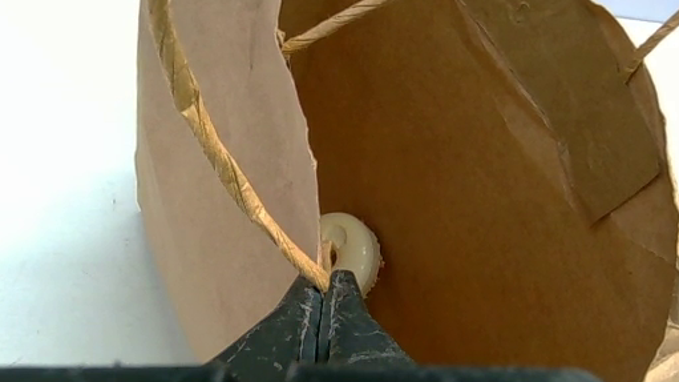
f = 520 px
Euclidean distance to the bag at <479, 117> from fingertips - 6 inches
